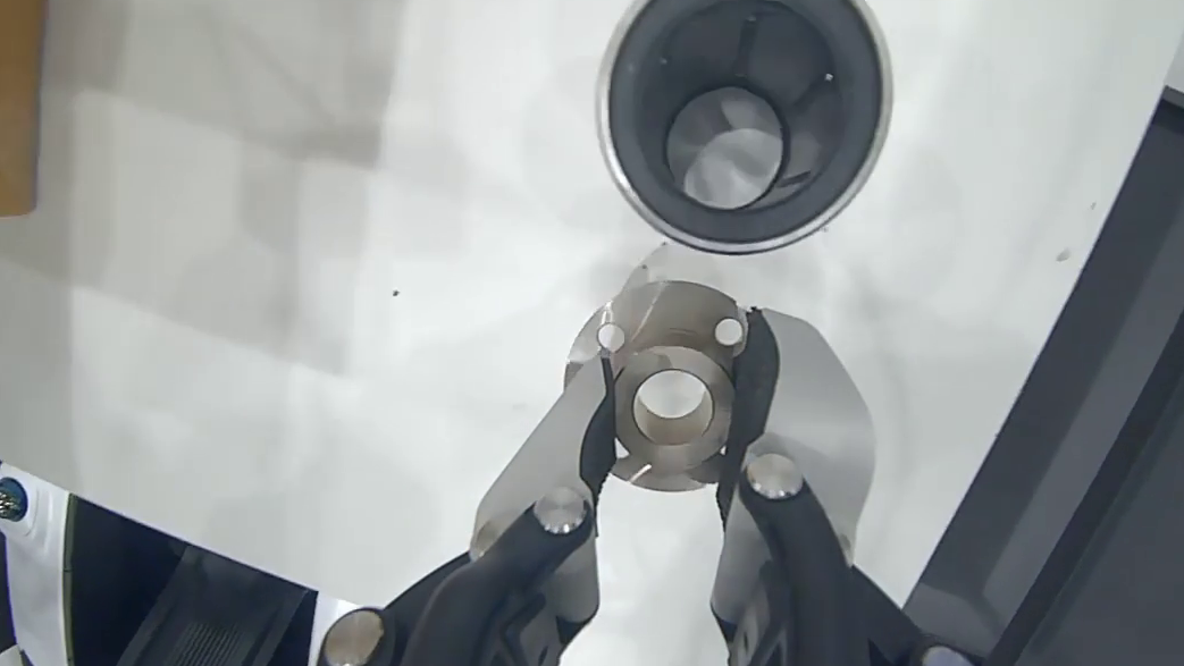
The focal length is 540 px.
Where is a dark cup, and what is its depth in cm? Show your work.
Position in the image: (634, 110)
Edge pixels: (598, 100), (891, 100)
Size in pixels = 891 - 598 = 293 px
True size ≈ 5.2 cm
Depth = focal length × true size / size in pixels = 540 × 5.2 / 293 = 9.6 cm
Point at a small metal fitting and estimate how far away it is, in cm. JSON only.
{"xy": [668, 326], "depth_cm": 12.5}
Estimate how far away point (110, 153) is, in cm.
18.3
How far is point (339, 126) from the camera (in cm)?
17.2
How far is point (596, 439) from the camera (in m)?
0.109
